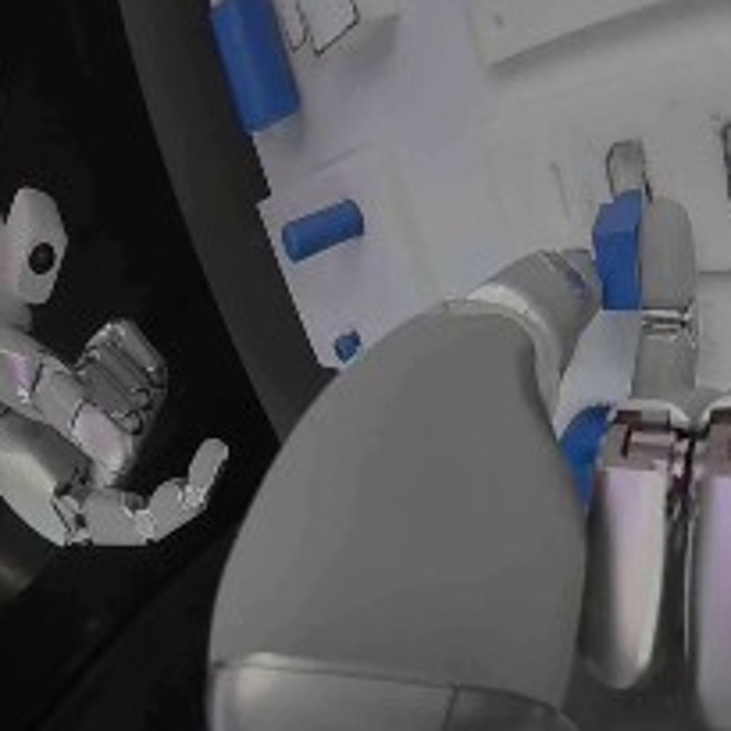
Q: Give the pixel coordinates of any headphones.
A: I can't spot any headphones.
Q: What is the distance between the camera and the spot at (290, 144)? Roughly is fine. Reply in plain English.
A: 30 centimeters, roughly.
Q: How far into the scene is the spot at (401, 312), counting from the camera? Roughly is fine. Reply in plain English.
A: The spot at (401, 312) sits about 26 centimeters away.
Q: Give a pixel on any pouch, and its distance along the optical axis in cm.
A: I don't see any pouch in this image.
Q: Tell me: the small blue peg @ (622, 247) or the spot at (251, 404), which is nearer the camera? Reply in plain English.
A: The small blue peg @ (622, 247), by the look of it.
